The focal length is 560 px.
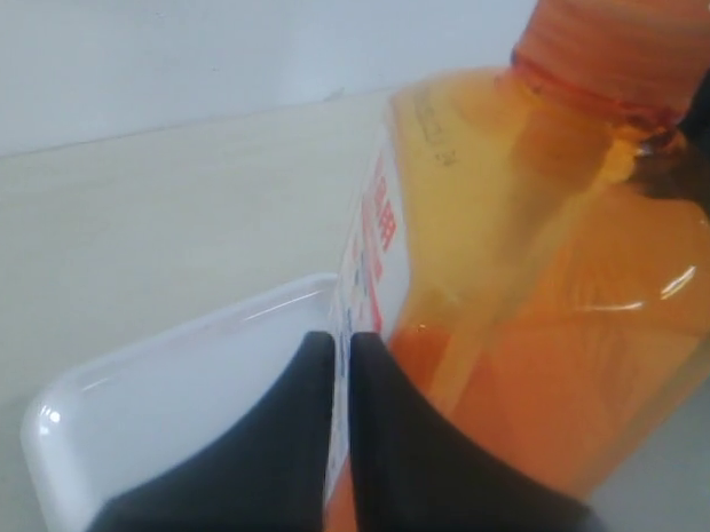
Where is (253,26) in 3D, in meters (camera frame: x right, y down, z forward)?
(-0.084, -0.199, 0.463)

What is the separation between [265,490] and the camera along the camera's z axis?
0.222 feet

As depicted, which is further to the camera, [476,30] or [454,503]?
[476,30]

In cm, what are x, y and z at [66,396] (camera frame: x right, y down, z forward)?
(-14.0, 6.3, 27.8)

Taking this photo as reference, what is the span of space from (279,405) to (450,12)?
0.566 meters

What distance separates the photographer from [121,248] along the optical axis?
0.364 m

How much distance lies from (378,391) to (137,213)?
0.336 meters

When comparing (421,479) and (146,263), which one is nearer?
(421,479)

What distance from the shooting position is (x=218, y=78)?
1.560 feet

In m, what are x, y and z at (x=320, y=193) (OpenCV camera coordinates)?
(-0.027, -0.057, 0.439)

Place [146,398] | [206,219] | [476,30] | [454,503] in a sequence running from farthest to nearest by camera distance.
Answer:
[476,30] → [206,219] → [146,398] → [454,503]

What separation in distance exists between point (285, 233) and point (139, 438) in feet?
0.564

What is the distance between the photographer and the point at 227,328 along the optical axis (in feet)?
1.070

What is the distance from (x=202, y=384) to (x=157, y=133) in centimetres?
25.6

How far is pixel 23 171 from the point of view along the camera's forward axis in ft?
1.328

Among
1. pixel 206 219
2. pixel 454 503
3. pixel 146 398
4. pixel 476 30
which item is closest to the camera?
pixel 454 503

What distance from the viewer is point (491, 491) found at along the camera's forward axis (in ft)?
0.225

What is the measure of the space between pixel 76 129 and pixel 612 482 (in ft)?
1.412

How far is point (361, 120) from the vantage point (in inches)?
20.92

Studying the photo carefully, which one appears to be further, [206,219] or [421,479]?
[206,219]

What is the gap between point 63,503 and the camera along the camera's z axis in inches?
9.58

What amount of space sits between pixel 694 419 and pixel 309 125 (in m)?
0.369

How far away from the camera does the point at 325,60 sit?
20.83 inches
